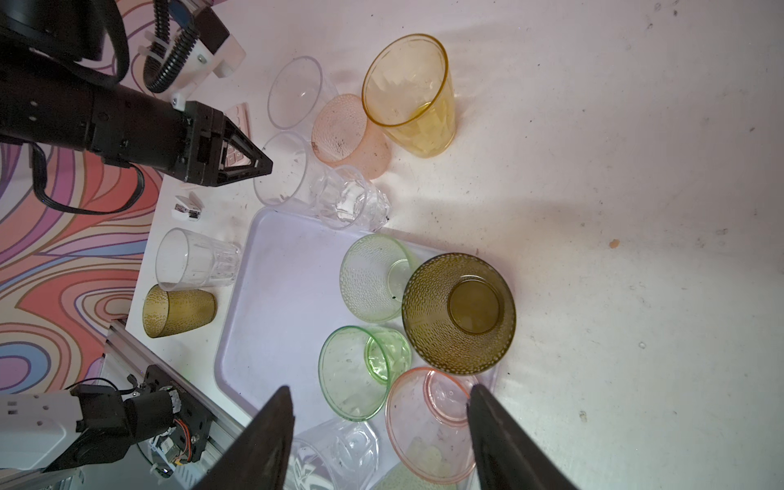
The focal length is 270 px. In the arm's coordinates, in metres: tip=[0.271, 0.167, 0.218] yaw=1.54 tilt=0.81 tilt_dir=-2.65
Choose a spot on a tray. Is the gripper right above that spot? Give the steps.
Tray: pixel (287, 308)
Where the gripper would land: (457, 347)
Gap right in the picture ≈ -0.242 m
Gap up in the picture ≈ 0.030 m
Picture right, in the arm's axes = (cos(yaw), sin(yaw)) = (cos(1.54), sin(1.54)) = (0.031, 1.000)
Picture up, in the arm's axes = (-sin(yaw), cos(yaw)) = (-1.000, 0.031)
Move = gap right · picture right + gap up · picture up = -0.242 · (0.031, 1.000) + 0.030 · (-1.000, 0.031) = (-0.038, -0.241) m
Target = tip + move = (0.271, 0.167) + (-0.038, -0.241) = (0.233, -0.074) m
Distance to move = √((-0.038)² + (-0.241)²) = 0.244 m
Lined up (within 0.02 m)? 0.244 ≥ 0.02, so no
